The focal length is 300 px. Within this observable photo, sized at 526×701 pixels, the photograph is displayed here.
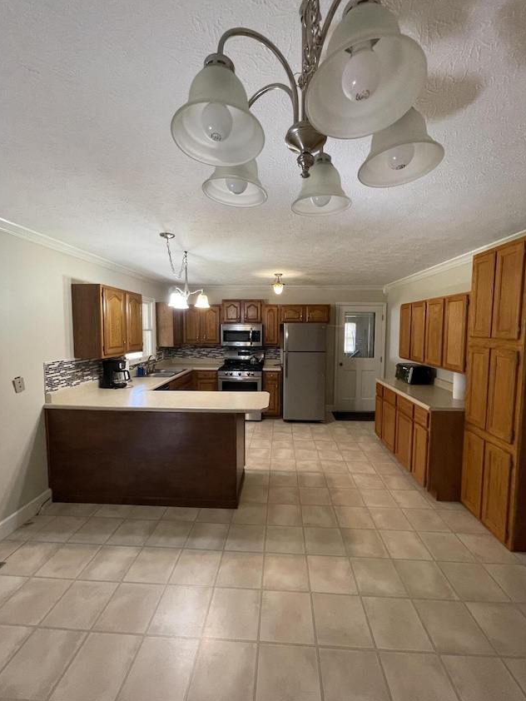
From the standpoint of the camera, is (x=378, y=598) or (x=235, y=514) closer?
(x=378, y=598)

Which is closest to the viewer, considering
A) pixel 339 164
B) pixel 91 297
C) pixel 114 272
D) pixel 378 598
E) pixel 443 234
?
pixel 339 164

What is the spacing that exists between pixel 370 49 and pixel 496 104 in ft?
2.63

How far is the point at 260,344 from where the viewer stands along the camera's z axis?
207 inches

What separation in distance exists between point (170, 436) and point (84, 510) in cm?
95

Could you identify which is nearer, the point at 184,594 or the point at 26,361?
the point at 184,594

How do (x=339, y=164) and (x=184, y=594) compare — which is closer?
(x=339, y=164)

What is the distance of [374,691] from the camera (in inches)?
50.6

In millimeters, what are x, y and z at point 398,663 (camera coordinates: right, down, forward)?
(623, 1442, 1391)

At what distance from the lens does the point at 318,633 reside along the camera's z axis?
1527 millimetres

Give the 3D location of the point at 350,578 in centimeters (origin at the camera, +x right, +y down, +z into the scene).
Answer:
(54, 141, 187)

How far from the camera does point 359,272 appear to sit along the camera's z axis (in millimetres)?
4082

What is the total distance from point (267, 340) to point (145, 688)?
441 centimetres

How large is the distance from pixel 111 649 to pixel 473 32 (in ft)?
8.69

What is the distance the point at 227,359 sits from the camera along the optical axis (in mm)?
5420

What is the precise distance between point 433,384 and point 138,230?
3.60m

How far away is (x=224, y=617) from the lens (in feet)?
5.27

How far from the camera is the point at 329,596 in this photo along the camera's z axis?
174 cm

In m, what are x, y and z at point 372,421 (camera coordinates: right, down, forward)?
(1.80, 1.17, 4.99)

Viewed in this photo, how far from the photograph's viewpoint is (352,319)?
5.49 meters

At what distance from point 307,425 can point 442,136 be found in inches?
164

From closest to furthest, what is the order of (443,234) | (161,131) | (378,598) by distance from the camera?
(161,131)
(378,598)
(443,234)

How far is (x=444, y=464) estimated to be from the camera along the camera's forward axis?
272 centimetres
